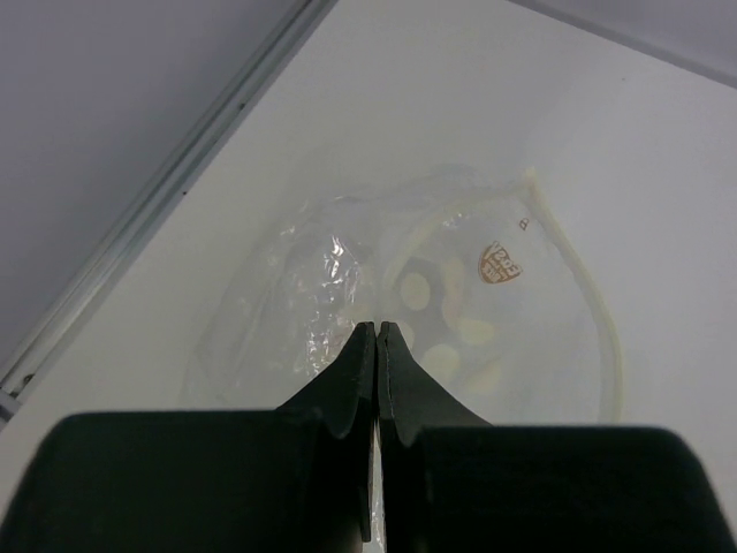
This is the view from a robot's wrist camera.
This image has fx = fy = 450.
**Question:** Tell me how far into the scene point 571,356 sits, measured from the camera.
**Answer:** 375 mm

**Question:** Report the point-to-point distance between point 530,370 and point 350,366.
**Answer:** 306 mm

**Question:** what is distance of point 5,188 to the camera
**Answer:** 371 mm

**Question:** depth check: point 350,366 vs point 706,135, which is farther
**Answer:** Point 706,135

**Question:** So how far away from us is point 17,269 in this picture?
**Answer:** 414 mm

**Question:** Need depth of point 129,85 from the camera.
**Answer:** 424 mm

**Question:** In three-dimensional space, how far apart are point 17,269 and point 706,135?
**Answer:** 674 mm

